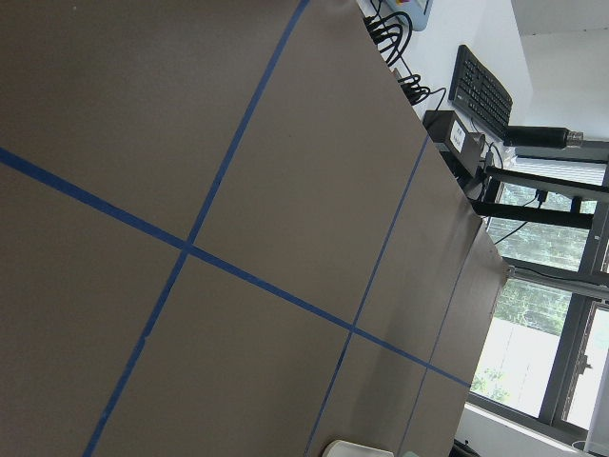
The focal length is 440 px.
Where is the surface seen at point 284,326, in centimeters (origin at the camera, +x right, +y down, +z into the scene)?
(-2.8, 13.7, 63.2)

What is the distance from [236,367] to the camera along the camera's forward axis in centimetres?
57.2

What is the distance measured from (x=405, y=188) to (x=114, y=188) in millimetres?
553

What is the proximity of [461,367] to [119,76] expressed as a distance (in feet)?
3.871

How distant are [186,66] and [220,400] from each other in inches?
15.67

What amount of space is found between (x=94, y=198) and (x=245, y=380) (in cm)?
31.8

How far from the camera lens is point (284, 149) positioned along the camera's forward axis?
0.567m

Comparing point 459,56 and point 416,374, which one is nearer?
point 416,374

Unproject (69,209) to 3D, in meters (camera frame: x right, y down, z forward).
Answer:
(-0.203, -0.018, 0.382)

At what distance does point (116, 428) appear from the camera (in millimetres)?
456

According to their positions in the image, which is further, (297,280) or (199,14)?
(297,280)

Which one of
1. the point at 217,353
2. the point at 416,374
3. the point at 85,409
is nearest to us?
the point at 85,409

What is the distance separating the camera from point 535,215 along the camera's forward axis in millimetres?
1190

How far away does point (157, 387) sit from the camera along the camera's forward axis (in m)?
0.485

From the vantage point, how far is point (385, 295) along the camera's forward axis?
84.2cm

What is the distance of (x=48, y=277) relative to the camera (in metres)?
0.379

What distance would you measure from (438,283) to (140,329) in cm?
74.1

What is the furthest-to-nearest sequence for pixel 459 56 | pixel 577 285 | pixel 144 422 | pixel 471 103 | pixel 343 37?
pixel 577 285 > pixel 471 103 > pixel 459 56 > pixel 343 37 > pixel 144 422

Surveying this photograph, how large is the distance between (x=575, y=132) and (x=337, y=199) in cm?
109.5

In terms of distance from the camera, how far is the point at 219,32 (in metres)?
0.462

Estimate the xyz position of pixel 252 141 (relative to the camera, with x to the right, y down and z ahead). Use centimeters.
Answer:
(-6.2, -10.5, 52.3)

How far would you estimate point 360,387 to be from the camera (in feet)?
2.721

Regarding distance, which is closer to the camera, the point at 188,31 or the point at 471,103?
the point at 188,31
